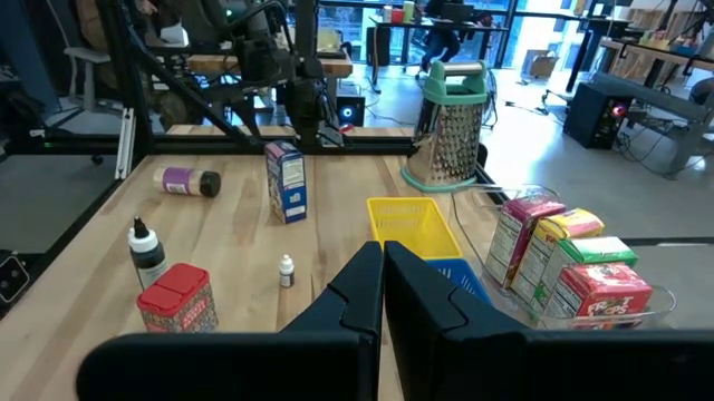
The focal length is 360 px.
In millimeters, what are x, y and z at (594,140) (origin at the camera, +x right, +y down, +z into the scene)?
(2067, -516, 3104)

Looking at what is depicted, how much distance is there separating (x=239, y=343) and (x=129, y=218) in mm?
668

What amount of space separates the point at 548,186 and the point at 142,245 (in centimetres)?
264.8

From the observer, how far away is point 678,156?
262.5cm

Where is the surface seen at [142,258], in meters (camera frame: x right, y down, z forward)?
(-0.246, 0.068, 0.417)

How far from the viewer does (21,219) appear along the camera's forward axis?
4.573 ft

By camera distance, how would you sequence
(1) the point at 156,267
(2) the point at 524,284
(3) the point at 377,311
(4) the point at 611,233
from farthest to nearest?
(4) the point at 611,233 → (2) the point at 524,284 → (1) the point at 156,267 → (3) the point at 377,311

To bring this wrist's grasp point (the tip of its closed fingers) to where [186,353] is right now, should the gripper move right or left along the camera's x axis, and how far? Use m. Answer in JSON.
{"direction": "left", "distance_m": 0.026}

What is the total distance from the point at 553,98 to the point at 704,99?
159.4 centimetres

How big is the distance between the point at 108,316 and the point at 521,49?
5290 mm

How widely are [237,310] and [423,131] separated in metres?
0.473

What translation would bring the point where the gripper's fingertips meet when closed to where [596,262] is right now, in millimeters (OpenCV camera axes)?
(242, 46, 267)

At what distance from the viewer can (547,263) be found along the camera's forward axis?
1.375ft

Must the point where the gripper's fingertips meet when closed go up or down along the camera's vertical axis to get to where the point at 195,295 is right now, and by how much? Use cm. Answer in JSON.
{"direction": "down", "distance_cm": 8.2}

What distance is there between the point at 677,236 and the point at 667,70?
189.8cm

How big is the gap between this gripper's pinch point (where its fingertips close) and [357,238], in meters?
0.483

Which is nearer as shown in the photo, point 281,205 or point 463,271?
point 463,271

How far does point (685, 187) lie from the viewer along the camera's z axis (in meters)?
2.636

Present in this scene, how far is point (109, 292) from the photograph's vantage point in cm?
46.0

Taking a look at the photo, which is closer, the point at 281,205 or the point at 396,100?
the point at 281,205

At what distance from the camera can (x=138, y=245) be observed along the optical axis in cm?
41.0

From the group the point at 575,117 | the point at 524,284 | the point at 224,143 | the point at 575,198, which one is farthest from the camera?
the point at 575,117

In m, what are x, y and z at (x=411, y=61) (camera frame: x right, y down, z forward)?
(0.671, -1.658, 4.319)

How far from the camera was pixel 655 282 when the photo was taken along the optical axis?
5.777 ft

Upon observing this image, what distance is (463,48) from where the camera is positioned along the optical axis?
4270 mm

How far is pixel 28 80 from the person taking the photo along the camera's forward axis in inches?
102.27

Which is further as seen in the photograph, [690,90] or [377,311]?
[690,90]
